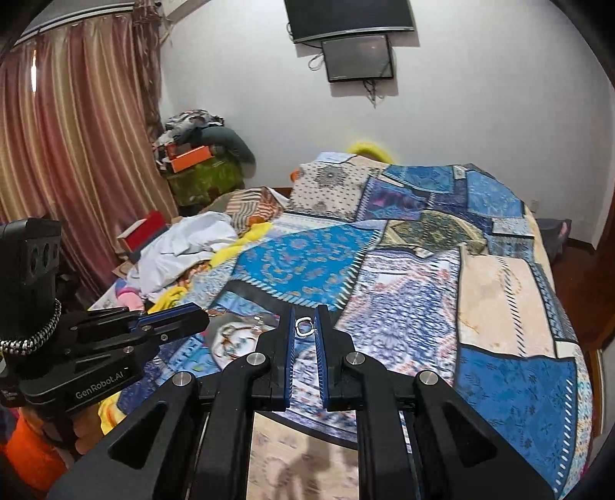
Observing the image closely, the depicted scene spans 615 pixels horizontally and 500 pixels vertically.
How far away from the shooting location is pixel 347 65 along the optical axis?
1.022 m

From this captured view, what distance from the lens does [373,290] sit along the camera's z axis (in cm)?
33.8

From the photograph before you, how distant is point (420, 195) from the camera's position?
2.157 feet

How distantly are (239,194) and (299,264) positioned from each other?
0.922m

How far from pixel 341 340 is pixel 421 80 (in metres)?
1.511

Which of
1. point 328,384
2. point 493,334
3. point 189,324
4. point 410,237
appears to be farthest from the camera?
point 410,237

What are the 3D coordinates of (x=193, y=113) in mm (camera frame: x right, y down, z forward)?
(-809, -1071, 1439)

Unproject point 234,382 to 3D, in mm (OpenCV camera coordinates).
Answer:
(-21, 40, 65)

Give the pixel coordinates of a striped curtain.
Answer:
(77, 153)

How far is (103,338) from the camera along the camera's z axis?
12.5 cm

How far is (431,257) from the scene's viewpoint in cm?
36.3

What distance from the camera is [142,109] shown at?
1.399 metres

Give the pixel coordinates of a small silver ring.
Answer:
[305, 327]

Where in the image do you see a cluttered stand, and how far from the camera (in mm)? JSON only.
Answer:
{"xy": [200, 169], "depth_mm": 1465}

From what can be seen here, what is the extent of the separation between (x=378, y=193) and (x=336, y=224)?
0.174m

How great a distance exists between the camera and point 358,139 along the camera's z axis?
137.4 cm

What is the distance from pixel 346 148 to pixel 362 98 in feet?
1.201

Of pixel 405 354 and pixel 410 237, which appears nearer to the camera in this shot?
pixel 405 354

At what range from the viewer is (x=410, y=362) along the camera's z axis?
203 mm

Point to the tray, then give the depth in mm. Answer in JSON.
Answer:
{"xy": [221, 327], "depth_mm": 301}

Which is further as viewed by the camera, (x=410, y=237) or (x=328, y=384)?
(x=410, y=237)
